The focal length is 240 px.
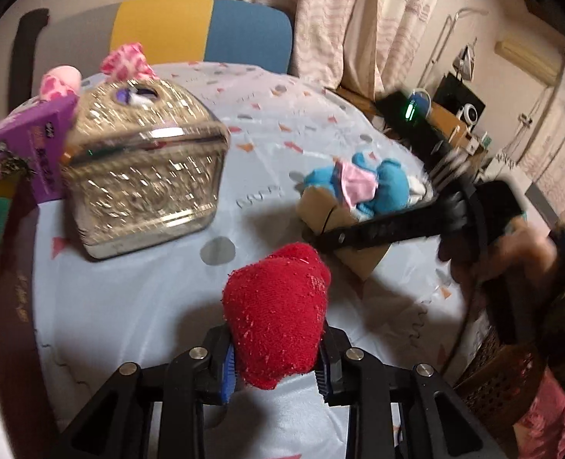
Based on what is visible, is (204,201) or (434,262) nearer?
(204,201)

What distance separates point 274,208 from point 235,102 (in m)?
0.352

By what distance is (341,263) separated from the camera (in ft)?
0.748

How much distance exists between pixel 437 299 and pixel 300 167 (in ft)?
0.860

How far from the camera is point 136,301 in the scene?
0.139m

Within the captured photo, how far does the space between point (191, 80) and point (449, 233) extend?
0.694 m

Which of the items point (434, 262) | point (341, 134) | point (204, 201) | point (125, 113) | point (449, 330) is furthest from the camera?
point (341, 134)

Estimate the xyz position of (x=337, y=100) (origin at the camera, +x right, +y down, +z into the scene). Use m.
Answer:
(0.204, -0.479, 0.766)

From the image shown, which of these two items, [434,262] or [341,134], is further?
[341,134]

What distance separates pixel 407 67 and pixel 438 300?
1664 mm

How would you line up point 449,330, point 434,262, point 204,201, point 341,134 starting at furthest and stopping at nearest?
point 341,134 > point 434,262 > point 449,330 > point 204,201

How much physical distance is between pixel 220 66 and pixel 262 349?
0.840 metres

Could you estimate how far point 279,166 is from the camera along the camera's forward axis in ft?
1.079

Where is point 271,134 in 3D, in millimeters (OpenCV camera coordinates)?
(-18, -169, 397)

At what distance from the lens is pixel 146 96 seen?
5.81 inches

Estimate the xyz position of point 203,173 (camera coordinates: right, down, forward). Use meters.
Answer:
(-0.056, -0.041, 0.161)

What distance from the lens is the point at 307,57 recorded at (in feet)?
2.899

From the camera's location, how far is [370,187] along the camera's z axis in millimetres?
294

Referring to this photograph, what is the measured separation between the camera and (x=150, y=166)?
128 millimetres

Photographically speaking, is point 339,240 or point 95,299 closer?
point 95,299

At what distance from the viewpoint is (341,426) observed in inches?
4.59

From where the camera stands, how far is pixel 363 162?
30.1cm

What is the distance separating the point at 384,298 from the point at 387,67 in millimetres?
1510
